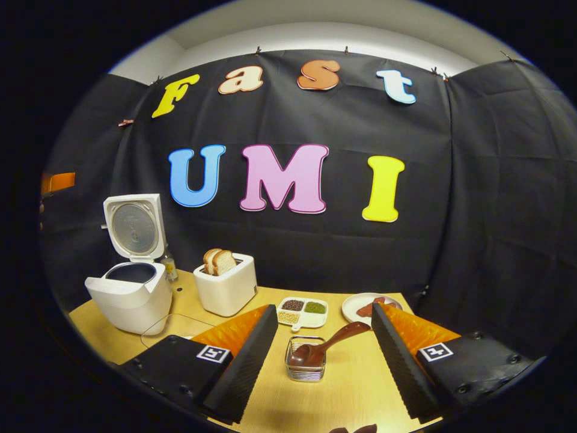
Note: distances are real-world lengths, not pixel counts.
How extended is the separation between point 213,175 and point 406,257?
968 millimetres

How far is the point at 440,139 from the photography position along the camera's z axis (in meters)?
0.64

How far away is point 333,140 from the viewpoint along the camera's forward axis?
0.72m

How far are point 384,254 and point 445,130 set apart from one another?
2.560 ft

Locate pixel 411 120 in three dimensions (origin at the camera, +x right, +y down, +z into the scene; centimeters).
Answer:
(53.9, -51.8, 65.1)

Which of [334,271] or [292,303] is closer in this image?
[292,303]

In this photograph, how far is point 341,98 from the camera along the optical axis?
0.69 m

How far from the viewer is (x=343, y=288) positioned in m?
0.78

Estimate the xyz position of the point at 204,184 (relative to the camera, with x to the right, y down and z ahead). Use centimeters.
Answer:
(-40.2, -16.6, 83.6)

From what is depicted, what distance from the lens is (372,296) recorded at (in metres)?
0.57

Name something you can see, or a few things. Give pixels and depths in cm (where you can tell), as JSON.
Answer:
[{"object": "table", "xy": [347, 385]}, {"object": "white toaster", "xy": [227, 282], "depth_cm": 50.5}, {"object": "rice cooker", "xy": [130, 294]}, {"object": "wooden spoon", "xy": [326, 346], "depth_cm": 27.3}, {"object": "chopstick holder", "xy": [305, 359], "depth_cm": 26.9}, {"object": "compartmented white dish", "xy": [303, 313], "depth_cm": 53.5}]

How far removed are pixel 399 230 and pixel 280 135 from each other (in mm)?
688

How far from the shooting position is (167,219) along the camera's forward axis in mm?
857

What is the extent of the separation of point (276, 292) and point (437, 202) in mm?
826

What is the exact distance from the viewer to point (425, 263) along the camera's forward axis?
0.71m

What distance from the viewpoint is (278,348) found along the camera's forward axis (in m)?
0.38

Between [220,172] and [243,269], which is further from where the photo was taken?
[220,172]
